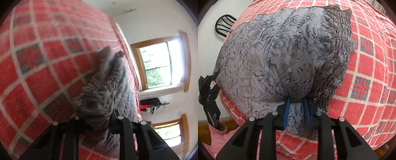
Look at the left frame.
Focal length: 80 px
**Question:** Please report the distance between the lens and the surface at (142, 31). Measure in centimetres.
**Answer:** 130

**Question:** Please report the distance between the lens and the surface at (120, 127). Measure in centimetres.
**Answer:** 7

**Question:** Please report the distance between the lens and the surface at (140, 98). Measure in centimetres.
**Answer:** 217

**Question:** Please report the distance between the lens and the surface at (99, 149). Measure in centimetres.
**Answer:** 13

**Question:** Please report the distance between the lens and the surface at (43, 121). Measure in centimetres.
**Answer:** 7

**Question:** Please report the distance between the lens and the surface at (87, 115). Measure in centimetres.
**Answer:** 9

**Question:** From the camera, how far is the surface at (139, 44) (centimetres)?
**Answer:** 157

